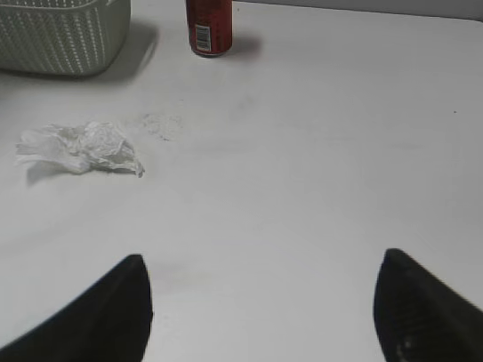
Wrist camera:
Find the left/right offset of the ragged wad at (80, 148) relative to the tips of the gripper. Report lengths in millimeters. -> left 173 mm
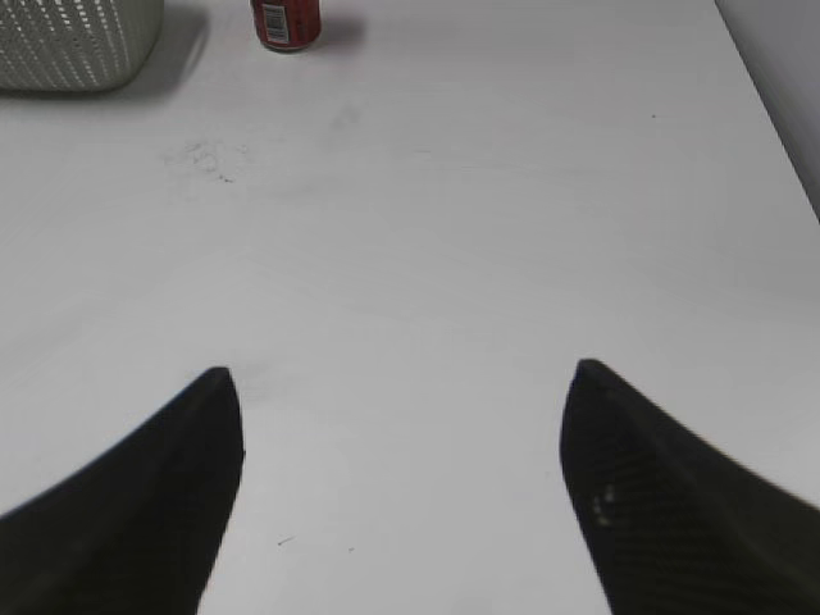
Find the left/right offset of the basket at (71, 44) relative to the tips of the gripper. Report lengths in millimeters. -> left 225 mm
